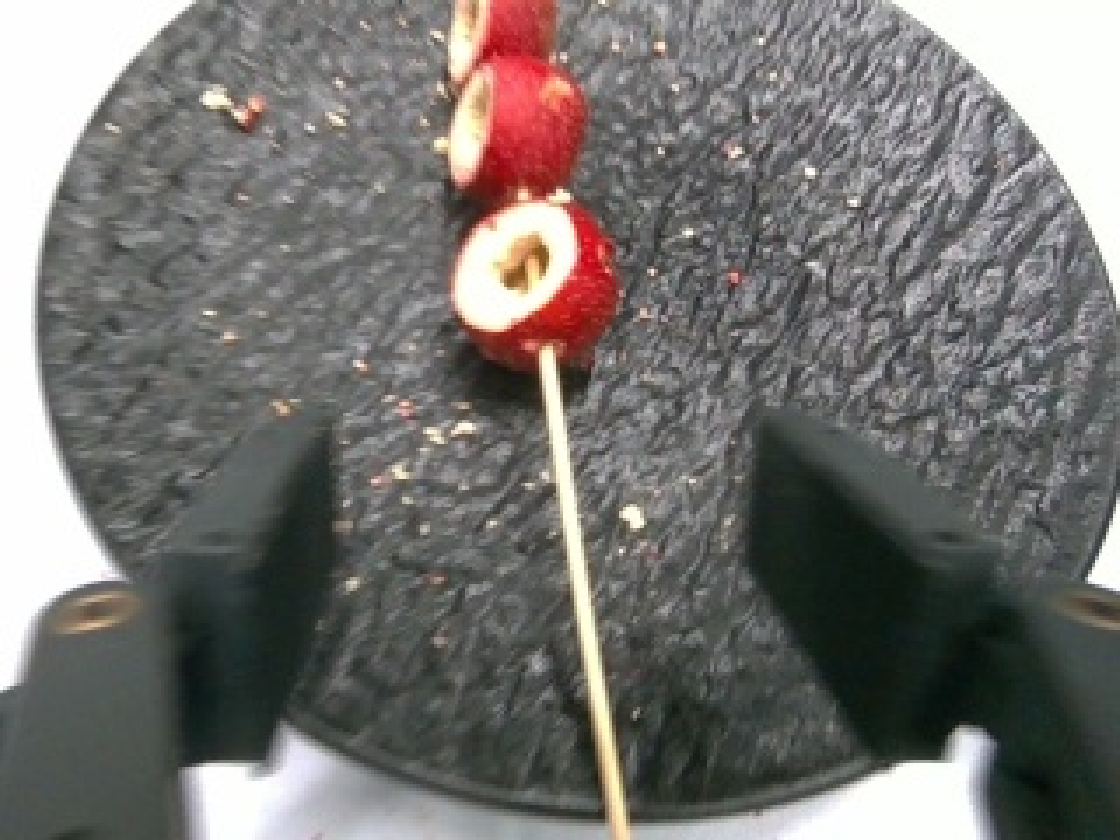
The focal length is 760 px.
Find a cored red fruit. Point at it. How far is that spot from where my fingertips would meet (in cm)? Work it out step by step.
Where the fingertips would meet: pixel (527, 470), depth ≈ 11.4 cm
Cored red fruit: pixel (537, 295), depth ≈ 13.6 cm
Ahead = object depth - fingertip depth = 13.6 - 11.4 = 2.2 cm
Right of the fingertips ≈ 0.4 cm
Down from the fingertips ≈ -3.0 cm
Straight-line distance = √(ahead² + right² + down²) = √(2.2² + 0.4² + (-3.0)²) = 3.7 cm
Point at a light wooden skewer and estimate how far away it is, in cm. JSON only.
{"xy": [607, 761], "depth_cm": 10.9}
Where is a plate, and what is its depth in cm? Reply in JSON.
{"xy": [824, 190], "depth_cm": 17.1}
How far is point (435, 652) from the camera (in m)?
0.119
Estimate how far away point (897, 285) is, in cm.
15.9
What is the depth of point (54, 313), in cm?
13.5
